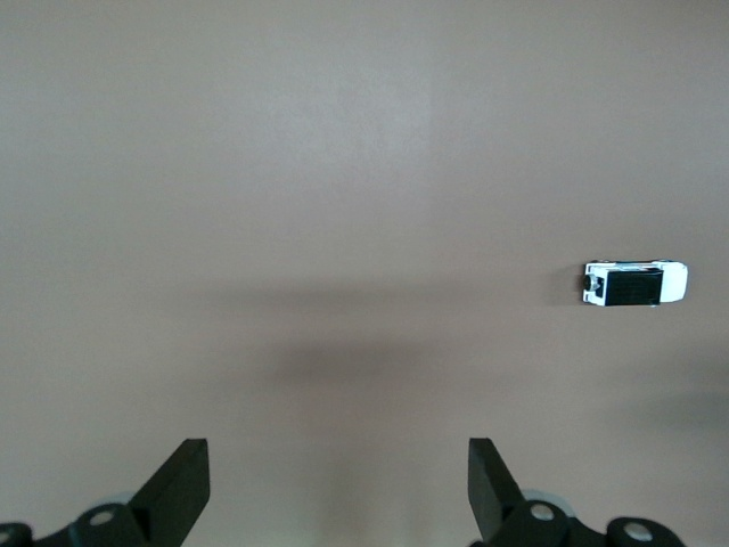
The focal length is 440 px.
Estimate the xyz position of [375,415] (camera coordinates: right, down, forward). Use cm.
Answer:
(1.0, 18.4, 59.2)

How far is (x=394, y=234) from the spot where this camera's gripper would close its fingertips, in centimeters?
39.9

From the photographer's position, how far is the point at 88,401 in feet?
1.892

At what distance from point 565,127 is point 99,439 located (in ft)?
2.358

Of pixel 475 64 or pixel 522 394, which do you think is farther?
pixel 522 394

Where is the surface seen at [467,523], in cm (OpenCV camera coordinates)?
(14.3, 35.3, 63.0)

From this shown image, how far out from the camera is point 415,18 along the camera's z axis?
494 millimetres

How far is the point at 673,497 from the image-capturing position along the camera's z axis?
0.630m

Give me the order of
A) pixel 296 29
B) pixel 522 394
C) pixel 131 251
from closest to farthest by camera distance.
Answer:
pixel 296 29 → pixel 131 251 → pixel 522 394

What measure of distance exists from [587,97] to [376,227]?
291 mm

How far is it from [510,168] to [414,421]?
349 millimetres

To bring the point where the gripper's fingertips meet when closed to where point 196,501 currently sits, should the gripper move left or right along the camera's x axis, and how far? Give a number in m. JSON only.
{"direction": "left", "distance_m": 0.044}

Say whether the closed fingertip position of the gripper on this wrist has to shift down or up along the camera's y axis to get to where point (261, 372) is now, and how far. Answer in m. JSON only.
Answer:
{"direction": "down", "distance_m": 0.060}

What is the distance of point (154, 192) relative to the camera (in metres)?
0.525

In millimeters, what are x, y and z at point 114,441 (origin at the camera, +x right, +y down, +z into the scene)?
(-342, 220, 590)

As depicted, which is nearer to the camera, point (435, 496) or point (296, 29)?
point (296, 29)

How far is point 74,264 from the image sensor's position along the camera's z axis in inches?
21.26

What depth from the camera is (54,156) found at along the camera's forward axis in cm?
51.4

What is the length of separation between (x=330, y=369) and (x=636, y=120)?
0.484 meters

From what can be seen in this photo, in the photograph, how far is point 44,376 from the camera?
0.568 metres

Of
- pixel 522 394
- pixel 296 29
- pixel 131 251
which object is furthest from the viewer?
pixel 522 394

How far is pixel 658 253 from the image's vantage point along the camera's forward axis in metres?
0.558

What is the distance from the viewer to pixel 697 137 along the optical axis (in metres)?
0.529

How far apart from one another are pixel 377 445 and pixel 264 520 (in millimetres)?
197

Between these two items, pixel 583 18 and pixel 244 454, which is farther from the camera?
pixel 244 454

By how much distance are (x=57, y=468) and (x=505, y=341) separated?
0.627m

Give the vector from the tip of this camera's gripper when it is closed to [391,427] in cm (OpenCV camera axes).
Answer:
(4.2, 14.0, 43.2)
